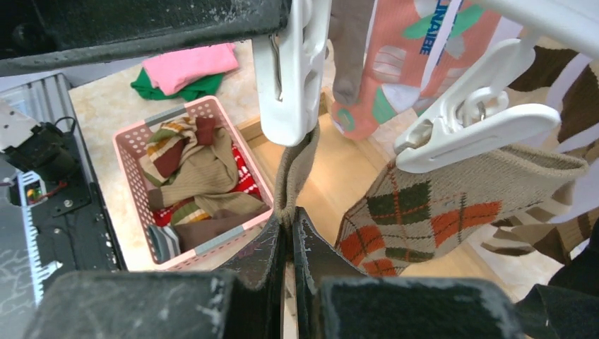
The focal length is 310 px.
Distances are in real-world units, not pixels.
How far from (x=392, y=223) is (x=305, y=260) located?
0.089 m

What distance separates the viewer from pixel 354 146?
652 millimetres

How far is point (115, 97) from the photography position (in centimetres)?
72.4

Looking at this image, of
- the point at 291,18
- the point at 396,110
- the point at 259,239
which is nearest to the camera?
the point at 291,18

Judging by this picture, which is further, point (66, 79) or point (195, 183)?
point (66, 79)

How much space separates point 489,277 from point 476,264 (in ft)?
0.091

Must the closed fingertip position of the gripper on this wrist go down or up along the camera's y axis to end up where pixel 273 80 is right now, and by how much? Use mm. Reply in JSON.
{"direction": "up", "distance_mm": 45}

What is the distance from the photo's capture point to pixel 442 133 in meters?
0.098

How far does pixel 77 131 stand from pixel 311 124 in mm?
768

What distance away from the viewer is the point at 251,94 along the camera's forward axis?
2.404 ft

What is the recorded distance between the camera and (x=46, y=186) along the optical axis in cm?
59.6

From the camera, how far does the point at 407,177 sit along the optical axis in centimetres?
12.5

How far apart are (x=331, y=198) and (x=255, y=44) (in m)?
0.524

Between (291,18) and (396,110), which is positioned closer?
(291,18)

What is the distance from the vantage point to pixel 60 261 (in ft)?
1.719

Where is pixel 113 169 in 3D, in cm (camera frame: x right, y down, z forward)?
(-38.5, -0.4, 62.6)

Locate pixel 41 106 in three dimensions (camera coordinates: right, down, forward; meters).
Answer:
(-0.604, -0.151, 0.705)

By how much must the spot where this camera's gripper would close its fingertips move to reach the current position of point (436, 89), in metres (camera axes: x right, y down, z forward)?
(0.206, -0.142, 0.298)

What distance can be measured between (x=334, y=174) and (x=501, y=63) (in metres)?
0.539

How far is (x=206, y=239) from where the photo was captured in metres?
0.505

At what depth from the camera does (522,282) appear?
51.8cm

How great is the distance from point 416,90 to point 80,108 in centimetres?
73.5

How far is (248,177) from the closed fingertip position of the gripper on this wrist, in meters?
0.439

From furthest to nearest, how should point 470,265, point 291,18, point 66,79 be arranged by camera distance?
point 66,79, point 470,265, point 291,18

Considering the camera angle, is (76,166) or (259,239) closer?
(259,239)

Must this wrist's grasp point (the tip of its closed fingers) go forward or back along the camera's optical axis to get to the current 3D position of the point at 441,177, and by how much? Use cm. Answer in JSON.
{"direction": "back", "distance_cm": 2.7}

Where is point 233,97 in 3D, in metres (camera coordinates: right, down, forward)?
(-0.158, -0.176, 0.727)
